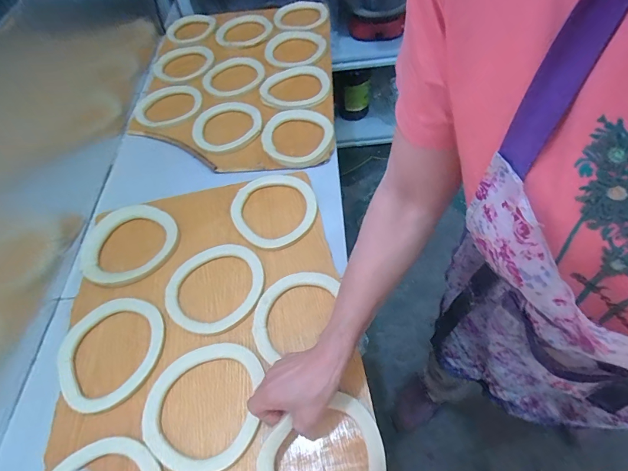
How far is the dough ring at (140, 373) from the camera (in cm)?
54.5
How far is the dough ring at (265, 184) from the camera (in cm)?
67.6
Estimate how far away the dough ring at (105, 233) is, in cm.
66.4
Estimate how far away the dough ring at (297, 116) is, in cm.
78.2
